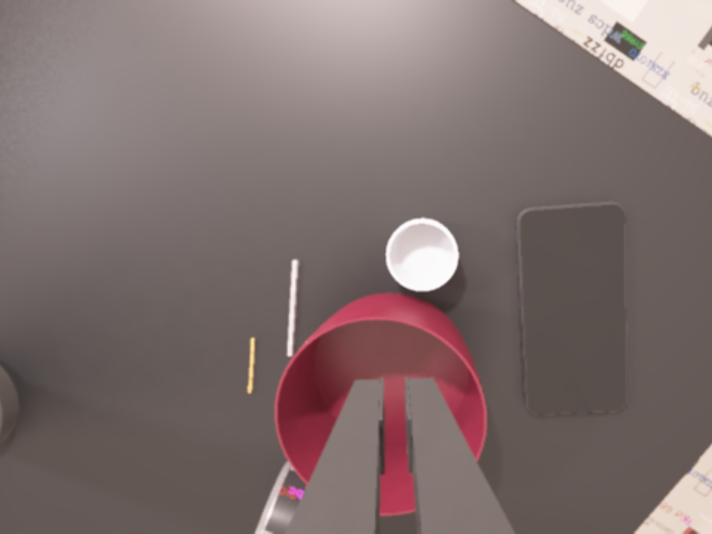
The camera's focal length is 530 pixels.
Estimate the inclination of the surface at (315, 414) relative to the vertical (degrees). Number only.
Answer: 5
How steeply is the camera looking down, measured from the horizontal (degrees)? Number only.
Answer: 76
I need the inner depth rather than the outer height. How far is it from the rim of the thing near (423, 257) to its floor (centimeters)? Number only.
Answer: 3.0
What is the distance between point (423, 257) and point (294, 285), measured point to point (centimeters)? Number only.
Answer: 9.9
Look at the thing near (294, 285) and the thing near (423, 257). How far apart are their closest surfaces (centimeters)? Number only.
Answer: 7.2
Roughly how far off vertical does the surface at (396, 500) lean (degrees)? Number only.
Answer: 1
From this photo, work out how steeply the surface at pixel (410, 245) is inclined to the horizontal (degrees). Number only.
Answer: 0
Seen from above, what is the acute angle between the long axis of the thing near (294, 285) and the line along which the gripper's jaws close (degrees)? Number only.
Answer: 83
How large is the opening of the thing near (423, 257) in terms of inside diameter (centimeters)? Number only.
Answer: 4.4
